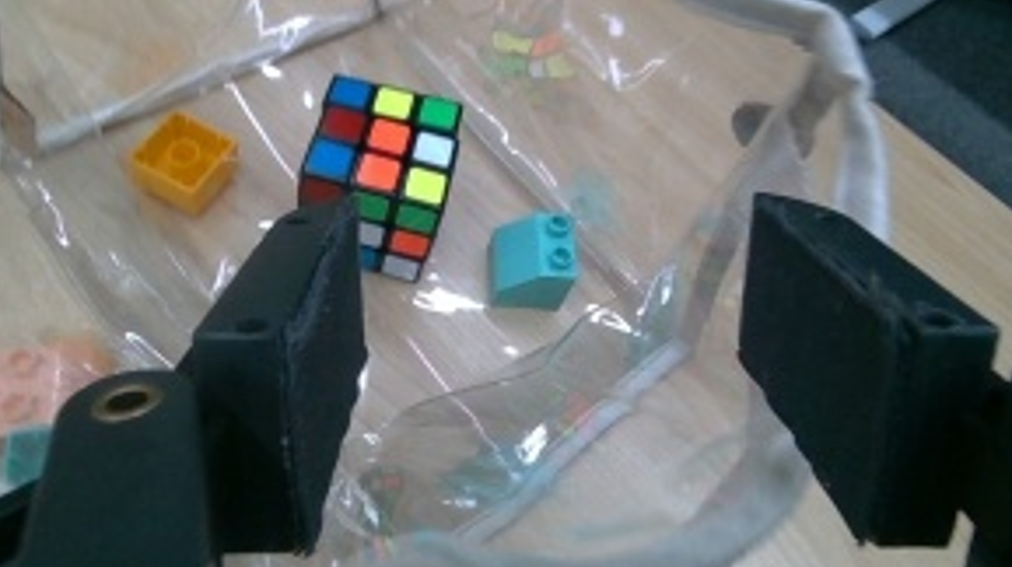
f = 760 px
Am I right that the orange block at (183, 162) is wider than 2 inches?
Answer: no
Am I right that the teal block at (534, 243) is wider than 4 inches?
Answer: no
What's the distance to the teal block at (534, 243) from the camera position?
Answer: approx. 13 inches
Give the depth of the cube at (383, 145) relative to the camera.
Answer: approx. 12 inches
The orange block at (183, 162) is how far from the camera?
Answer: approx. 13 inches
